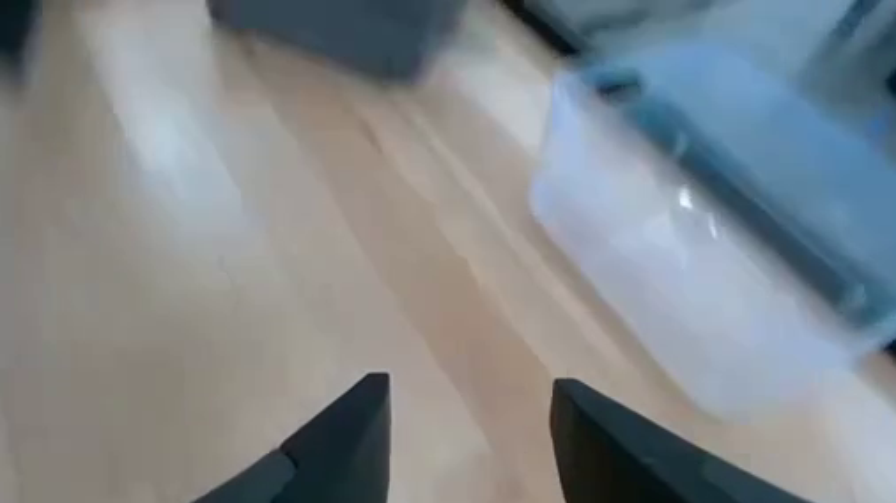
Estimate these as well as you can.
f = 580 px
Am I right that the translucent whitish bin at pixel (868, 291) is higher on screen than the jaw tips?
Yes.
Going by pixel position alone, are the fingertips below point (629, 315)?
Yes.
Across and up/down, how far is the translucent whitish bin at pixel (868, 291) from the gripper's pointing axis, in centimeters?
Right: 25.1 cm / down: 4.6 cm.
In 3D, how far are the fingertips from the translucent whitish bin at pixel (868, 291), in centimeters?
33.1 cm.
